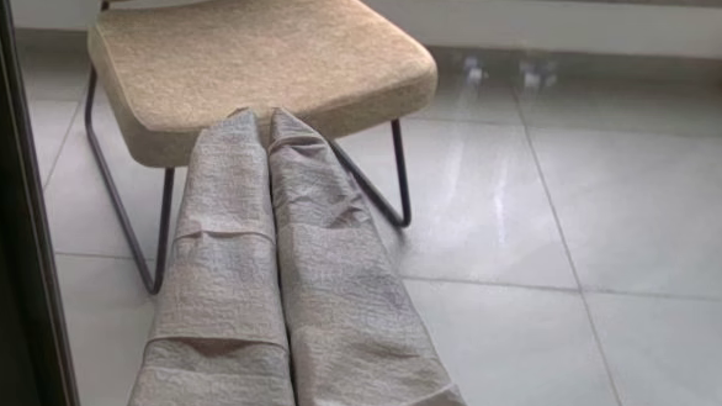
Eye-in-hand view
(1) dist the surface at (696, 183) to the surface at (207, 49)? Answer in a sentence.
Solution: The vector from the surface at (696, 183) to the surface at (207, 49) has a length of 109 centimetres.
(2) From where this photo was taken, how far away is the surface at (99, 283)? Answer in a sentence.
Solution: The z-distance from the camera to the surface at (99, 283) is 150 centimetres.
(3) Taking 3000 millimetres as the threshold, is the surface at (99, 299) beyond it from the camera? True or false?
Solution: false
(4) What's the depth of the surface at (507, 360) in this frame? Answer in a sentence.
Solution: The estimated depth of the surface at (507, 360) from the camera is 151 centimetres.
